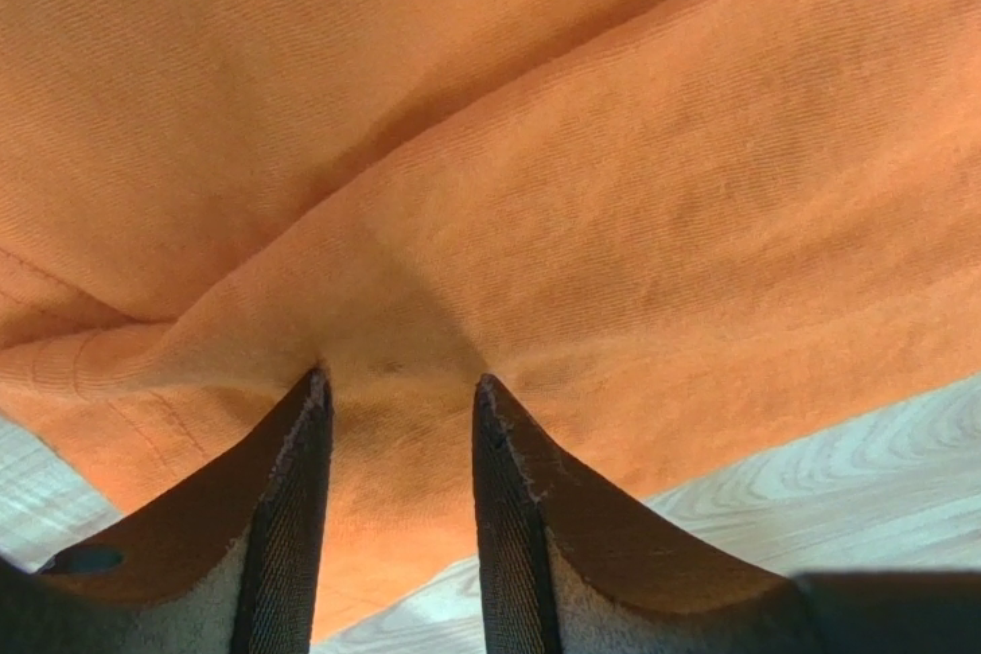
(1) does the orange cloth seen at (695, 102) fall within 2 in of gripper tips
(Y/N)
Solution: N
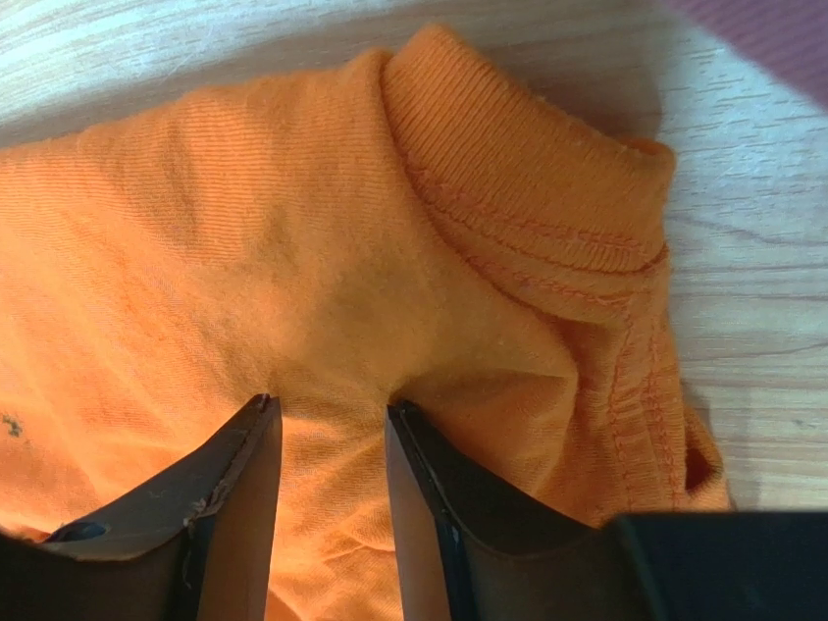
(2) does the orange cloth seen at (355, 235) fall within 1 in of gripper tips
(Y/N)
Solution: N
